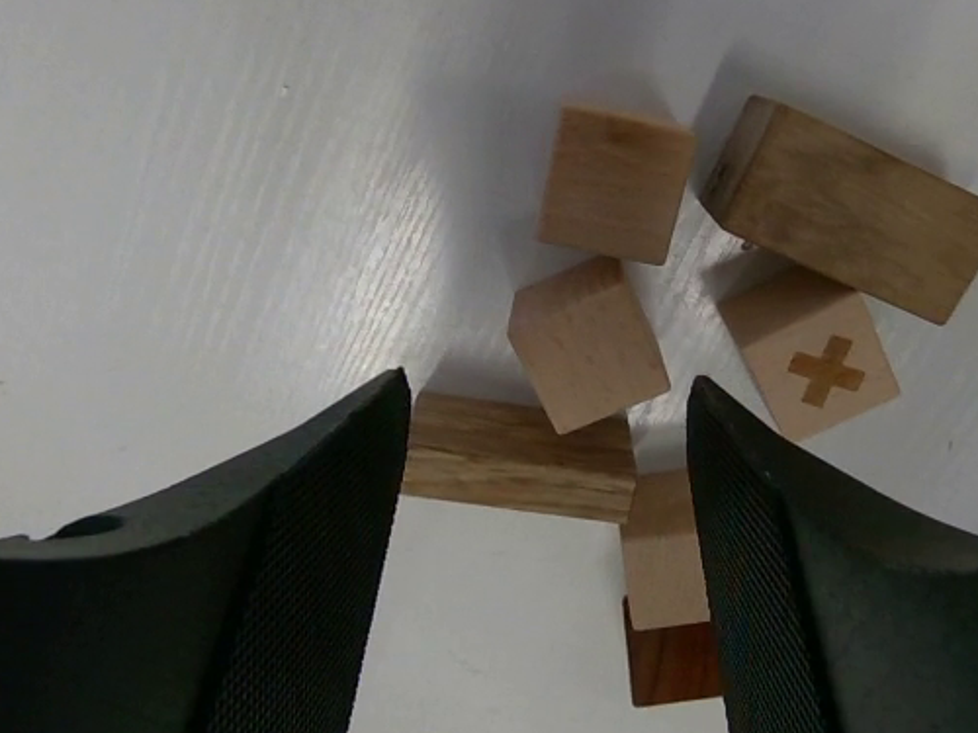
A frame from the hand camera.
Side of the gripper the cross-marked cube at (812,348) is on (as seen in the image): right
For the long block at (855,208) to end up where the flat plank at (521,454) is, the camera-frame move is 75 mm left, 59 mm down and 23 mm forward.
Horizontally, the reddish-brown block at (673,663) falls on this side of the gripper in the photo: right
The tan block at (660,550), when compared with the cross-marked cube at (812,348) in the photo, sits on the left.
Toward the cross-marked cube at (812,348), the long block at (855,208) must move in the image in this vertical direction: down.
